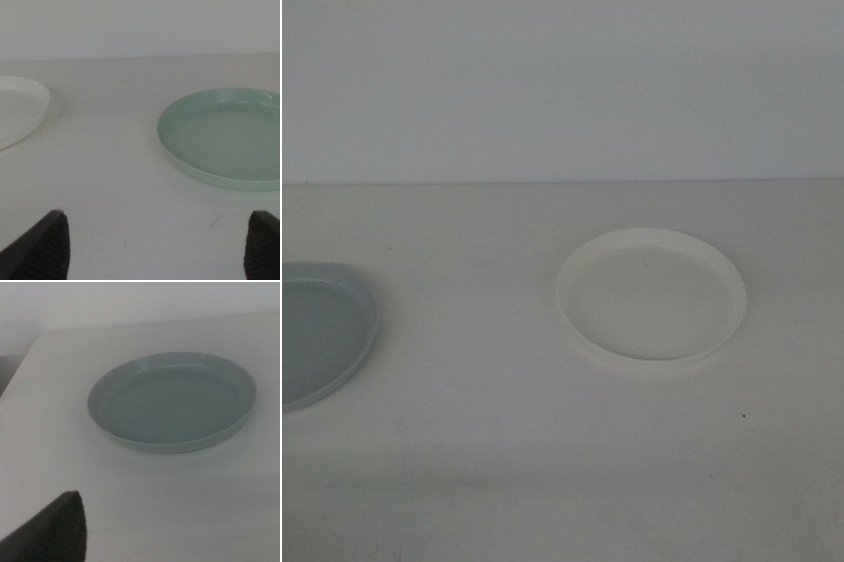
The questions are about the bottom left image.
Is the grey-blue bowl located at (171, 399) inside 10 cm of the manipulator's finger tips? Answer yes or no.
no
